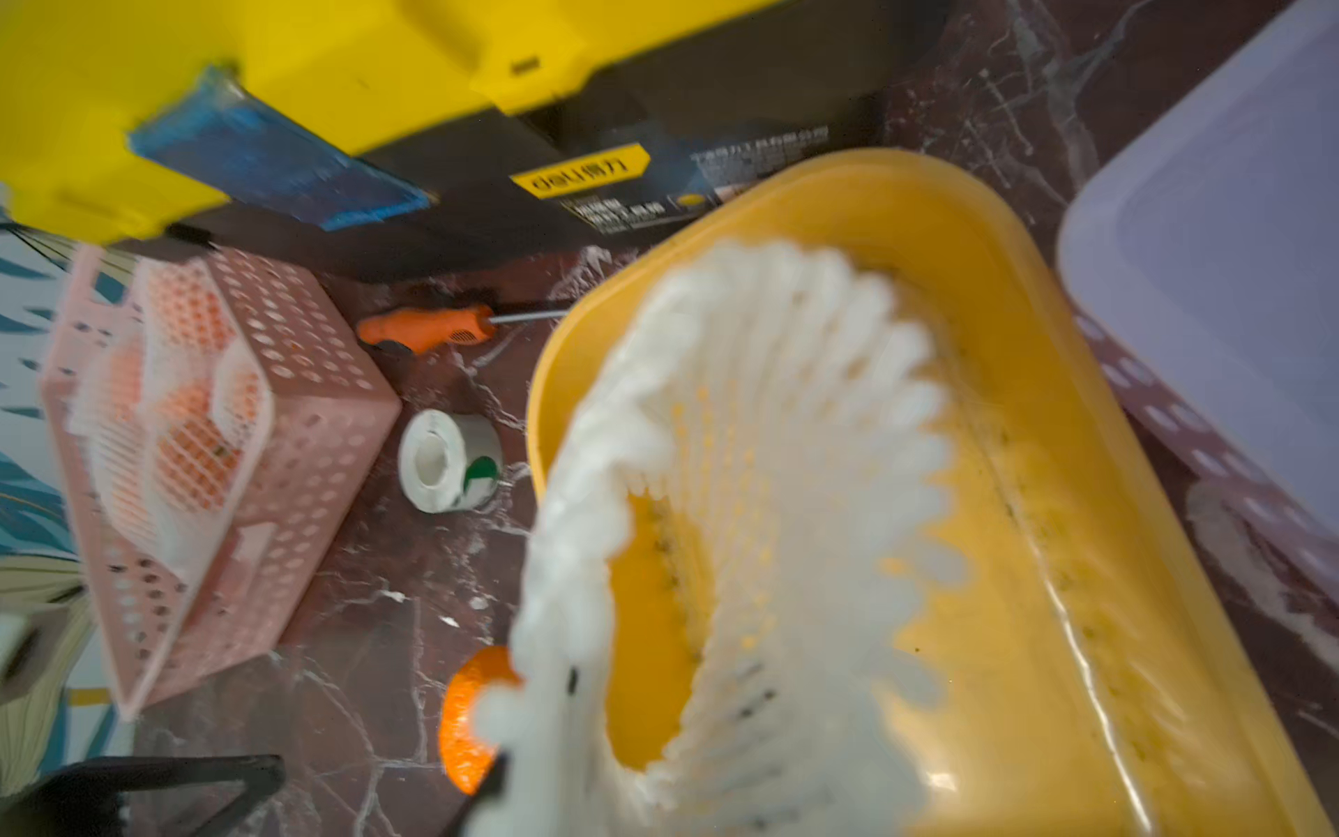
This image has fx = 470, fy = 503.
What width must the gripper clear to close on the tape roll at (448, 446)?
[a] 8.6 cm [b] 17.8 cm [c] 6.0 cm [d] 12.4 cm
[c]
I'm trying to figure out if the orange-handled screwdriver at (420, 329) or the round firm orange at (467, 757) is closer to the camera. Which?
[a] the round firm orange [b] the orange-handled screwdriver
[a]
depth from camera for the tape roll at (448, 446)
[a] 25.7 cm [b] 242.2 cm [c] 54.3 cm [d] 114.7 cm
[a]
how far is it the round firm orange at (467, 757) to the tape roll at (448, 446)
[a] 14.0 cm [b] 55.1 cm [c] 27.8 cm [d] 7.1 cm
[a]
